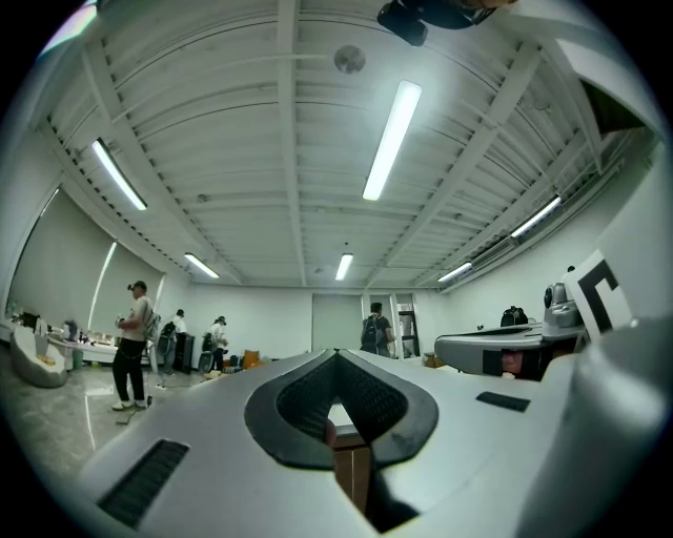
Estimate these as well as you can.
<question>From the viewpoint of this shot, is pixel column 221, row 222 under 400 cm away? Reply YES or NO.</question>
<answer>YES.</answer>
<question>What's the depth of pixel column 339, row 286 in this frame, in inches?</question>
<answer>191.7</answer>
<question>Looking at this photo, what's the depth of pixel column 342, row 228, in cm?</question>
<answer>256.2</answer>
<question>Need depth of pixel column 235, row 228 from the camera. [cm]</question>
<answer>238.8</answer>
